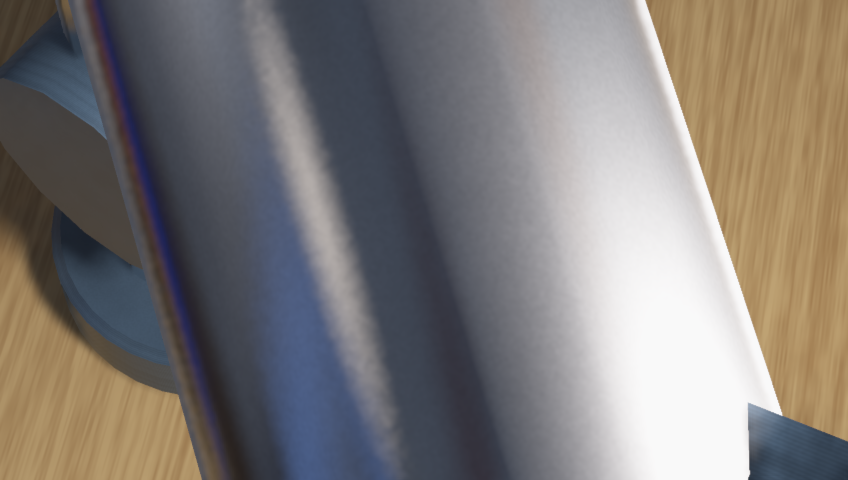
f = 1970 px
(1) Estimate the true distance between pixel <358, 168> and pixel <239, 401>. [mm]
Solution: 32 mm
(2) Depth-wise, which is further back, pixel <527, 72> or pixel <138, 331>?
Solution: Pixel <138, 331>
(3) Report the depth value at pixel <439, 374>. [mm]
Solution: 220 mm
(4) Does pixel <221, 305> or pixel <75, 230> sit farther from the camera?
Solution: Pixel <75, 230>
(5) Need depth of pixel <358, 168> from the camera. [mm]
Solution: 224 mm
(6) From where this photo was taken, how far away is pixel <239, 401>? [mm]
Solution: 233 mm
